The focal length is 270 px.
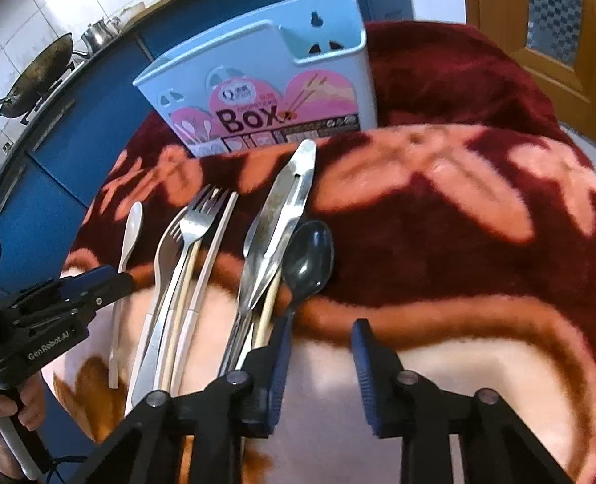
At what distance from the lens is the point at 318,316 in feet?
0.437

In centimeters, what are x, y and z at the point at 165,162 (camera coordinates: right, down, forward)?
(-17.2, -10.5, 31.5)

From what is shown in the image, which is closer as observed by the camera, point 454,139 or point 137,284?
point 454,139

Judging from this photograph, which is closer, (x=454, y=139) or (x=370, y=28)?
(x=454, y=139)

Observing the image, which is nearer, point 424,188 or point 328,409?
point 328,409

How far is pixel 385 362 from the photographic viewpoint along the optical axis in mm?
84

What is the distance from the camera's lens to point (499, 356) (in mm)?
92

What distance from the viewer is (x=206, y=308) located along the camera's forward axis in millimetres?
159

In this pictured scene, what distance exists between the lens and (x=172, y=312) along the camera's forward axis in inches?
6.37

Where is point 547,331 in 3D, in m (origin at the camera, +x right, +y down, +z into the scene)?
(0.121, 0.042, 0.086)

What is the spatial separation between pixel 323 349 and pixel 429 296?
0.189ft

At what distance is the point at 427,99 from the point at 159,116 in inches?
15.52

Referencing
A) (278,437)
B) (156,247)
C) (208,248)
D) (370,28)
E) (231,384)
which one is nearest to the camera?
(231,384)

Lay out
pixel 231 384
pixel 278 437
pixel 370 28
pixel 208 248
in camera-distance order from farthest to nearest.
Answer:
pixel 370 28
pixel 208 248
pixel 278 437
pixel 231 384

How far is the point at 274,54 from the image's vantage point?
0.147 meters

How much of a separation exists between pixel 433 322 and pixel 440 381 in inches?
1.13

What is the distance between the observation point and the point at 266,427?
63 millimetres

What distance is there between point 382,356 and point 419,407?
0.028 metres

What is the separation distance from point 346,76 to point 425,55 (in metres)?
0.164

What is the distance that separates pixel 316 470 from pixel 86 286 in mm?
186

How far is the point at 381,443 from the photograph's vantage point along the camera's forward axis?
9.2 centimetres

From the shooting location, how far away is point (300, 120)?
0.198 metres

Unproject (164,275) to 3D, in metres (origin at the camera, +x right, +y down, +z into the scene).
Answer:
(-0.092, 0.022, 0.171)
